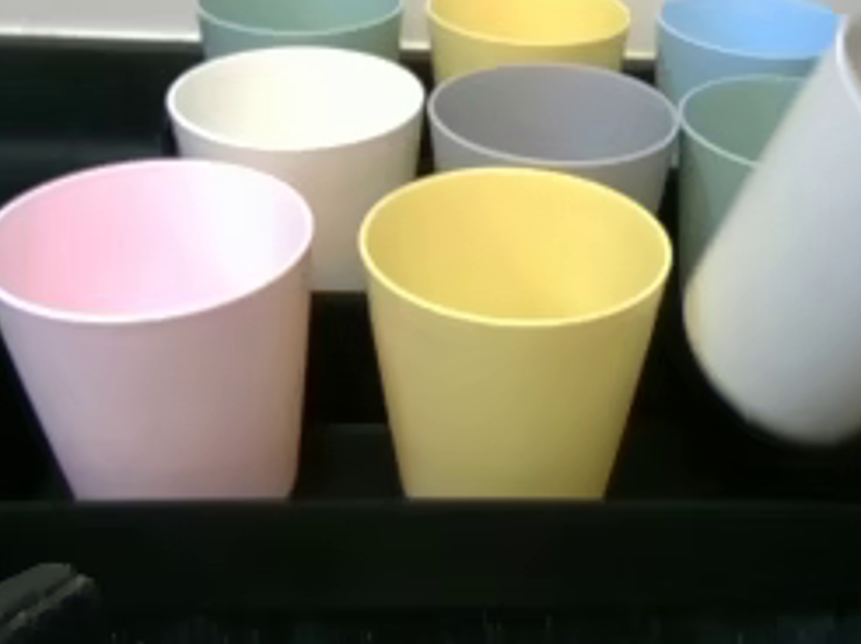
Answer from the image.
Tracing a straight line with your finger from the pink cup at 138,260 toward the yellow cup at 519,257, do you move left or right?
right
Which of the pink cup at 138,260 or the yellow cup at 519,257 could be slid right, as the camera sees it, without getting any closer to the other?
the yellow cup
To centre the black tray at 754,523 in a zoomed-in view, which direction should the view window pan, right or left?
right
